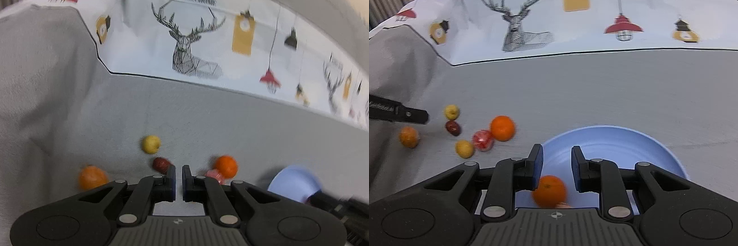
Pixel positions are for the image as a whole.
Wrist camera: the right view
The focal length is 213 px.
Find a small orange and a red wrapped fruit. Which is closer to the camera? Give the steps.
Small orange: at (408, 136), depth ≈ 30.7 cm
Red wrapped fruit: at (483, 139), depth ≈ 27.9 cm
Compare the depths: 27.9 < 30.7
Answer: red wrapped fruit
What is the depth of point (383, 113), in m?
0.156
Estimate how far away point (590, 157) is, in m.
0.249
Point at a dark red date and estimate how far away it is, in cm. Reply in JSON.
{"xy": [453, 127], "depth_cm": 31.7}
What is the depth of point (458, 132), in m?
0.321
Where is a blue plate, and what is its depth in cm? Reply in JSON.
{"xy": [658, 146], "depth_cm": 21.6}
